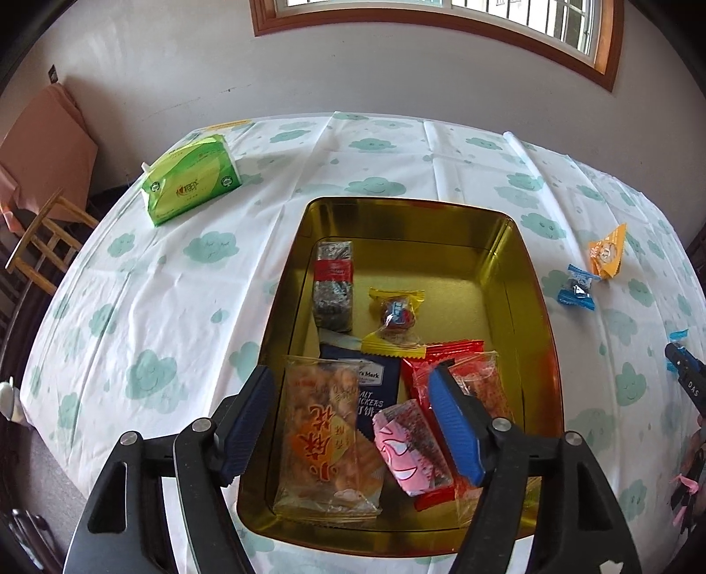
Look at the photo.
Depth reading at the point at (180, 132) (inches)? Digits only.

42.2

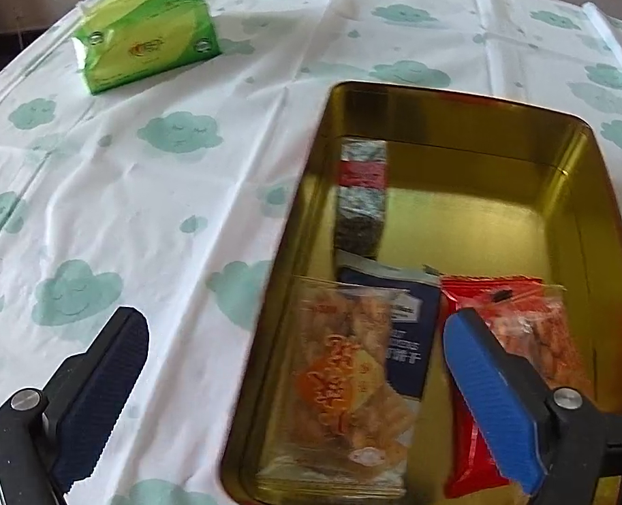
Depth reading at the point at (203, 303) (inches)? Digits only.

8.9

